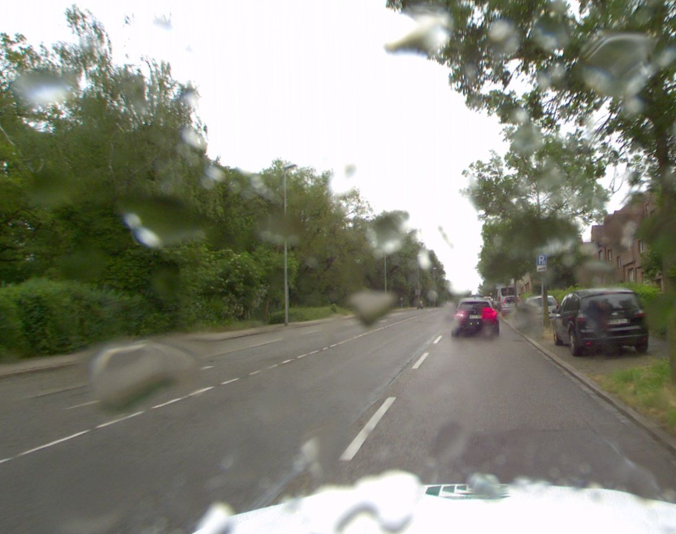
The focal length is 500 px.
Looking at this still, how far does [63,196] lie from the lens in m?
26.9

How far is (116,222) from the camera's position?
23304mm

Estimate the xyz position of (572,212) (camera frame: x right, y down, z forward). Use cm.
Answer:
(964, -227, 1926)

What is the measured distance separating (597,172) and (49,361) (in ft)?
52.3

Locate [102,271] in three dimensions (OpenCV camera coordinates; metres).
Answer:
(-8.83, 0.24, 22.76)

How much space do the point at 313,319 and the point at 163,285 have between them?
18.4 metres

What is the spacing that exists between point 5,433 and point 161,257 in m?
16.6

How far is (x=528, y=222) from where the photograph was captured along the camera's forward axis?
18.1 meters

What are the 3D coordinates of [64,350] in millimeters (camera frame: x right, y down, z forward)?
(-8370, 2693, 18678)

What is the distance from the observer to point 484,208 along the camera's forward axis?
19.2 m

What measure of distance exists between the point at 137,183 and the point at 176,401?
50.3 feet

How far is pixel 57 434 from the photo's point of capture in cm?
675

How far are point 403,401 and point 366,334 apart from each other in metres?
14.1

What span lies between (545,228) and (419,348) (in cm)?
728

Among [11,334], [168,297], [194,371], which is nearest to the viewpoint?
[194,371]

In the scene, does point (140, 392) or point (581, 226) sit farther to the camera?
point (581, 226)

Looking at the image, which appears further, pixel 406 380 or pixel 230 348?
pixel 230 348

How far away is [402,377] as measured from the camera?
9639 millimetres

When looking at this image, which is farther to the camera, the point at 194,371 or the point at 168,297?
the point at 168,297

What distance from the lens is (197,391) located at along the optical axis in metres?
9.24

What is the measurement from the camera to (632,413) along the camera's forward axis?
584cm

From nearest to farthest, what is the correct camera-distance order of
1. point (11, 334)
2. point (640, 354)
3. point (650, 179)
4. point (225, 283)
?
1. point (650, 179)
2. point (640, 354)
3. point (11, 334)
4. point (225, 283)

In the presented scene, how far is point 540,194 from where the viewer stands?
19188 millimetres
